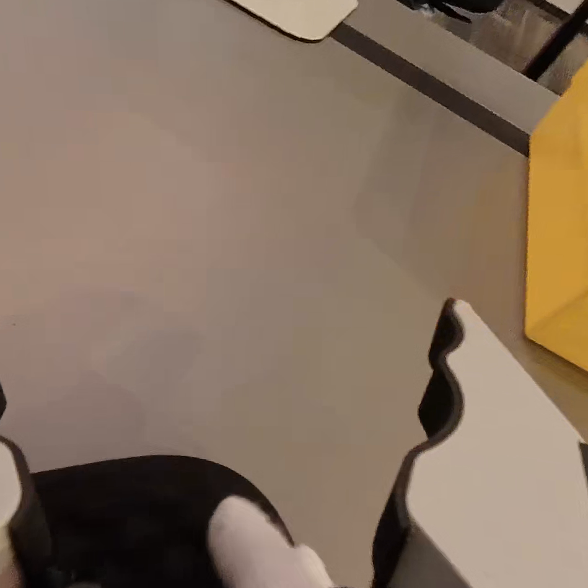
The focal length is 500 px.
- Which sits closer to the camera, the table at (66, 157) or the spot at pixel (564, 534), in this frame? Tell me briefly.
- The spot at pixel (564, 534) is closest.
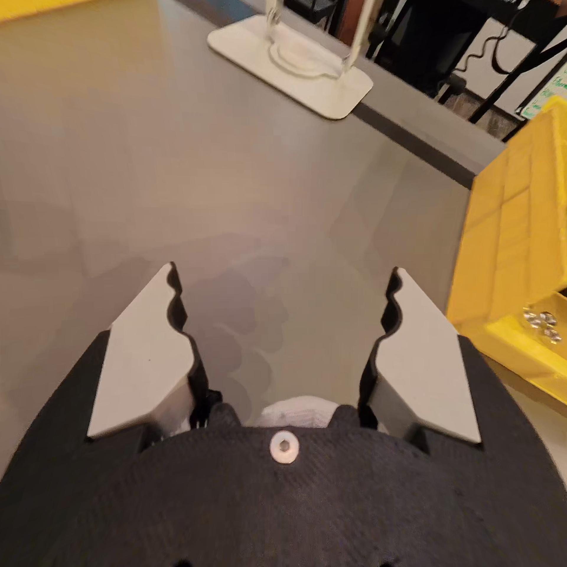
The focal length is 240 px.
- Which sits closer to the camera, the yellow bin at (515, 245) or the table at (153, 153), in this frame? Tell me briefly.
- The yellow bin is closest.
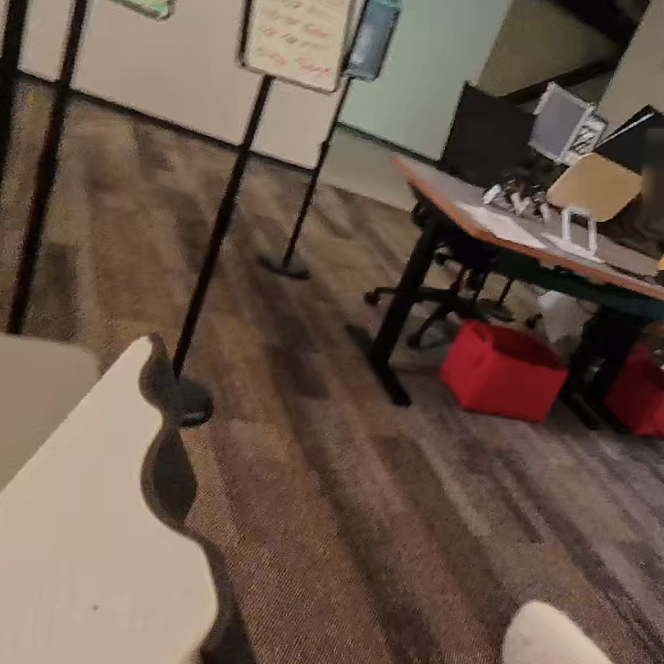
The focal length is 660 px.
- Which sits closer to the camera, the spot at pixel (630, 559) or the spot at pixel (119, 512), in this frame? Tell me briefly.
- The spot at pixel (119, 512) is closest.
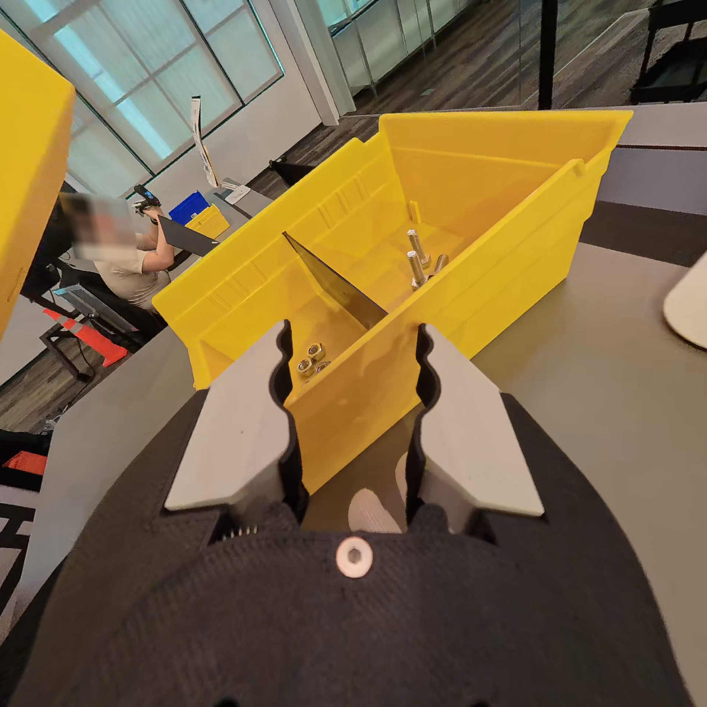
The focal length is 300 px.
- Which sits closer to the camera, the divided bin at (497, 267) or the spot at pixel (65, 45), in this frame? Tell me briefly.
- The divided bin at (497, 267) is closest.
